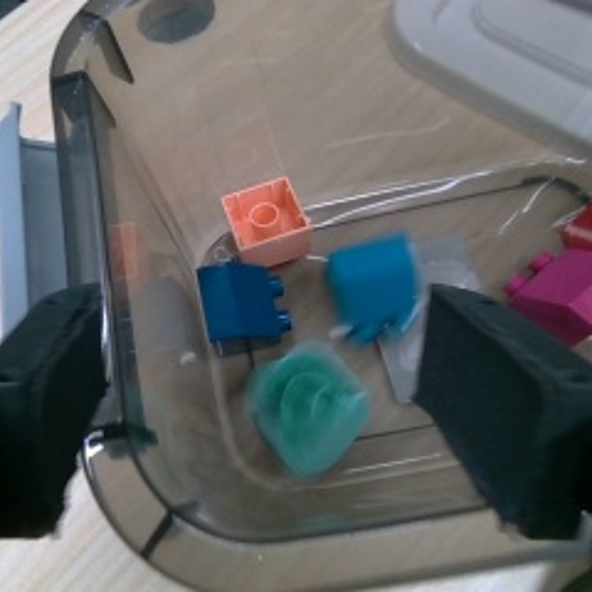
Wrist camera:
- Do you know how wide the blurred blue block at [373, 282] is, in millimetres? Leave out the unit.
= 36
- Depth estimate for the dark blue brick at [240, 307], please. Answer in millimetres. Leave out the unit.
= 213
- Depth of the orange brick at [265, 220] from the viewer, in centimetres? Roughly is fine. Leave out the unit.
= 24
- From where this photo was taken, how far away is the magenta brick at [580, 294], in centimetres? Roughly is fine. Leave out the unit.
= 20
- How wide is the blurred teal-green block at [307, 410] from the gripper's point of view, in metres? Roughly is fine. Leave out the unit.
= 0.05
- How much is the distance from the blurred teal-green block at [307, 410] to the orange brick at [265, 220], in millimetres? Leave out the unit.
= 84
